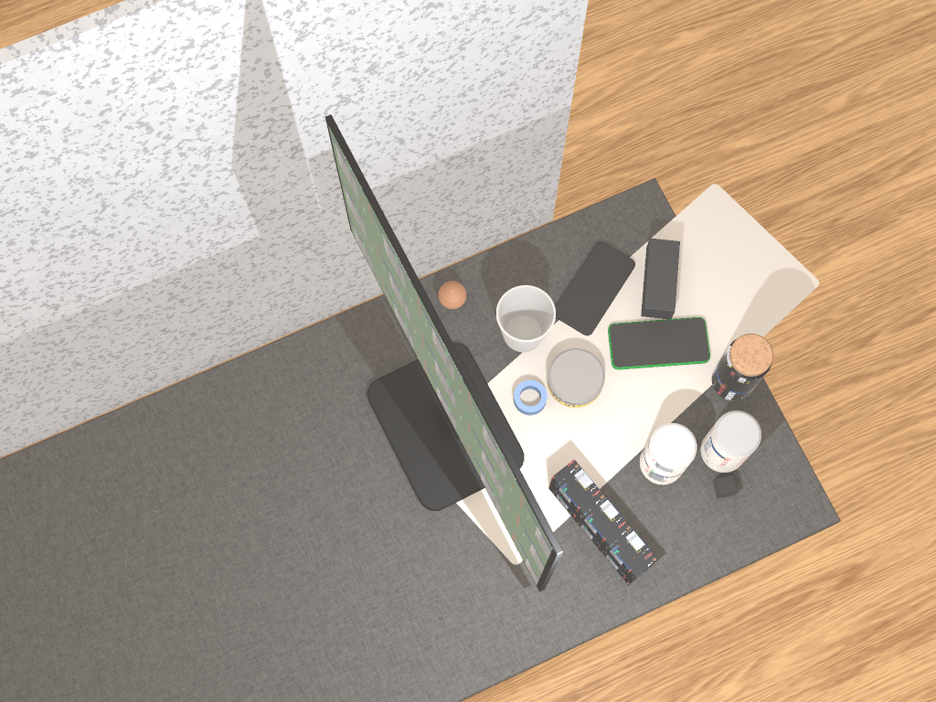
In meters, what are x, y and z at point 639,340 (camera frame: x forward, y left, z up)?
(2.007, -0.260, 0.016)

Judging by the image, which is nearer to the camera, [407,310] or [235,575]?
[407,310]

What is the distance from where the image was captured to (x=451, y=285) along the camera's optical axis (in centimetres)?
199.8

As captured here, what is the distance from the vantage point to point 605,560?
1.92 m

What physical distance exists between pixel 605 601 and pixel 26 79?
3.451 feet

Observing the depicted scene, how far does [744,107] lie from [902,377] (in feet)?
2.32

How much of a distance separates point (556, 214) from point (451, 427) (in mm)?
1096

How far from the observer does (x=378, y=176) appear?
2.34 metres

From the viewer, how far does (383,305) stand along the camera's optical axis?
6.668ft

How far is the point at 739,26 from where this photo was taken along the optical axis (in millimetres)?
3086

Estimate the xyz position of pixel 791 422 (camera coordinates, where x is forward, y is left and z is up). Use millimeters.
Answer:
(2816, -687, -153)

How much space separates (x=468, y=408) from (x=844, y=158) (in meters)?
1.74

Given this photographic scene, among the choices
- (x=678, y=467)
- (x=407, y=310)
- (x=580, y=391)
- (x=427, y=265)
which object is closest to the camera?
(x=407, y=310)

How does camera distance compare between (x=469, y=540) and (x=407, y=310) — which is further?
(x=469, y=540)

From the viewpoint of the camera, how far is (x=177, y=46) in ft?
5.59

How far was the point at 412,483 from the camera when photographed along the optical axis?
194.2 centimetres

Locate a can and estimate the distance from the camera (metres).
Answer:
[730,441], 1.847 metres

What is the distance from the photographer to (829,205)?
2959 mm
